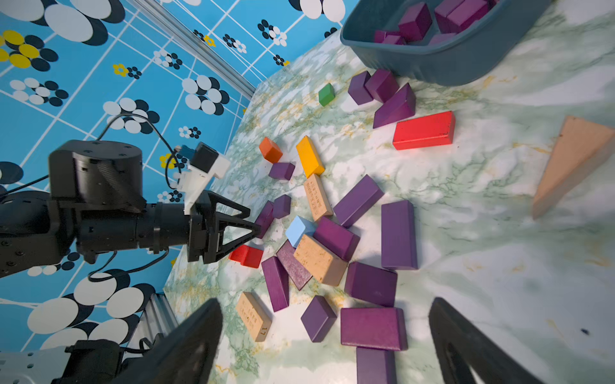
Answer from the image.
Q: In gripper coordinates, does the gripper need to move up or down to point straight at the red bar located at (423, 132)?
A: Up.
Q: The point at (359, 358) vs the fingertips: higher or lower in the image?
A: Lower.
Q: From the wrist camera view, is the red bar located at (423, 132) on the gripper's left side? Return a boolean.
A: False
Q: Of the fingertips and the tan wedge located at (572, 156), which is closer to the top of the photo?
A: The tan wedge located at (572, 156).
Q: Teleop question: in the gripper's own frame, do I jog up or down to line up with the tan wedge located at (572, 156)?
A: Up.
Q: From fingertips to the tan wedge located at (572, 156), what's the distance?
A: 17.6 centimetres.
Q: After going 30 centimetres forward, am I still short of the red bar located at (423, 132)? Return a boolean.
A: False
